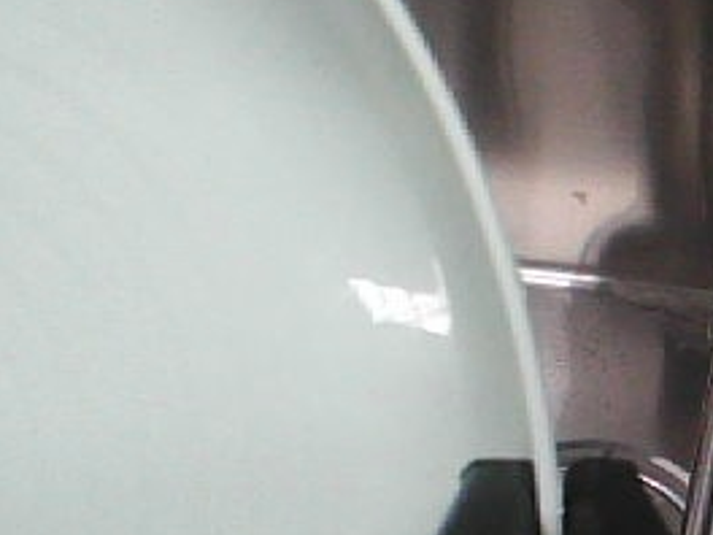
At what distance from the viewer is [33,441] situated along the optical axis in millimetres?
178

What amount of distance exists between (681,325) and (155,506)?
1.706 feet

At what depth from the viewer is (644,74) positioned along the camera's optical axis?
587 mm

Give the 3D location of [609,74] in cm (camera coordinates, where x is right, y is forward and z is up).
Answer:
(11.2, 59.4, 8.6)

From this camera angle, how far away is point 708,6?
55.0 centimetres

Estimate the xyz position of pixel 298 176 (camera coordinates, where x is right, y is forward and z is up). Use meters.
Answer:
(-0.007, 0.167, 0.011)

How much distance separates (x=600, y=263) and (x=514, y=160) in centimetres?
7.4

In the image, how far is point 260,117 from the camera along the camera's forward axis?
168 mm

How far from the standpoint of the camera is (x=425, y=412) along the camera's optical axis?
0.524 ft

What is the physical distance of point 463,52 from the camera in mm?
618

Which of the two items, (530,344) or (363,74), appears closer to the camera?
(530,344)

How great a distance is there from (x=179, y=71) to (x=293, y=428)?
0.046 meters

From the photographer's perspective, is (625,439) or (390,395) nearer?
(390,395)

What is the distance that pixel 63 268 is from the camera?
177mm

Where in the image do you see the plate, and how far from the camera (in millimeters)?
[41,293], 178 millimeters

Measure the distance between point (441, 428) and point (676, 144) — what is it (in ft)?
1.559

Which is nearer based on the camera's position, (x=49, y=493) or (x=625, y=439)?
(x=49, y=493)

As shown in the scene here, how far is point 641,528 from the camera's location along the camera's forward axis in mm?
102
